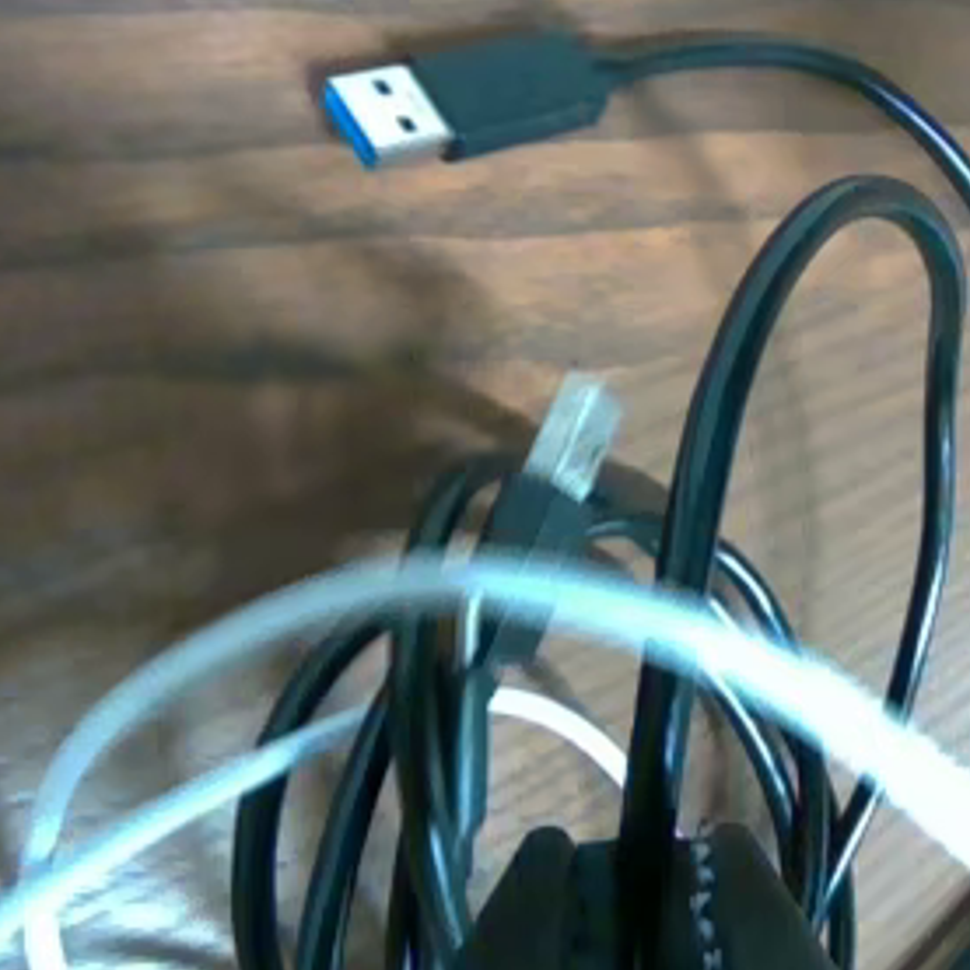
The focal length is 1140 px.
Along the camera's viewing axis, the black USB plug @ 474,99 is 0.16 metres out.
